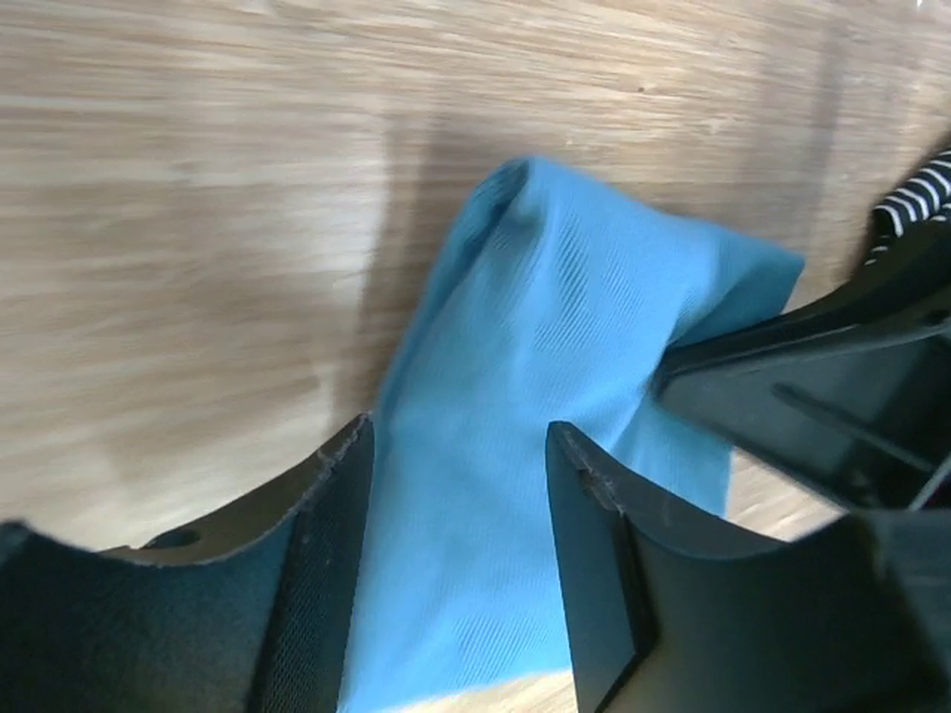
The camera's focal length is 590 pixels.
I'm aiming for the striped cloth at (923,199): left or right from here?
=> right
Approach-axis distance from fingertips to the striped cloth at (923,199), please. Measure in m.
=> 0.165
